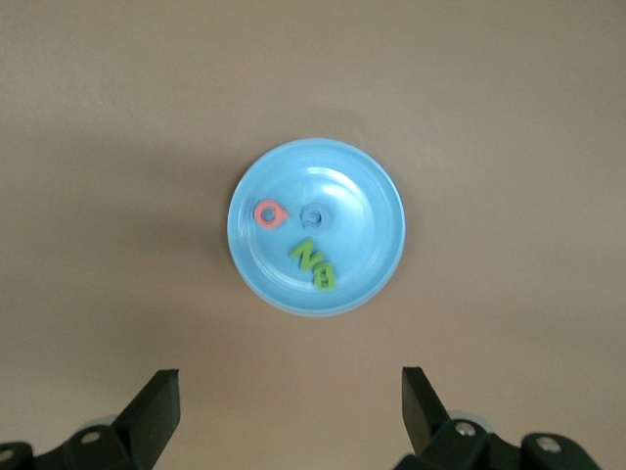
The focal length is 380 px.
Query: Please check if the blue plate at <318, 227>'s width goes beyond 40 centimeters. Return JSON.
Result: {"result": false}
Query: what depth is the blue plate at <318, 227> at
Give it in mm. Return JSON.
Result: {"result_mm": 438}
